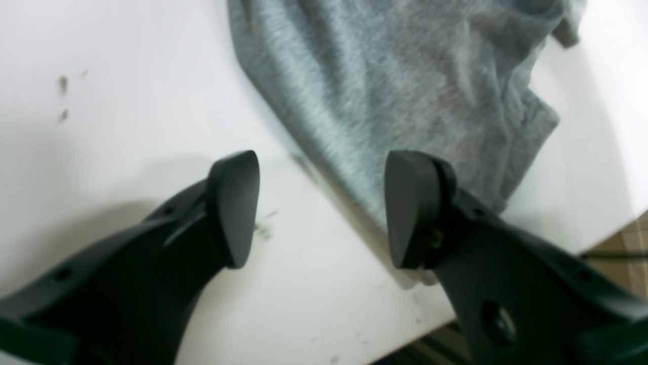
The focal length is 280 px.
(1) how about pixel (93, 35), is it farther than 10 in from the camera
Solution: No
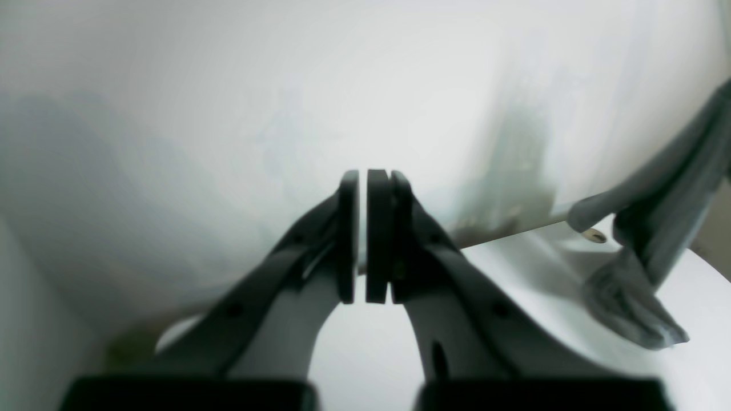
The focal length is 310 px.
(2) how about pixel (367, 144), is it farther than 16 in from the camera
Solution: Yes
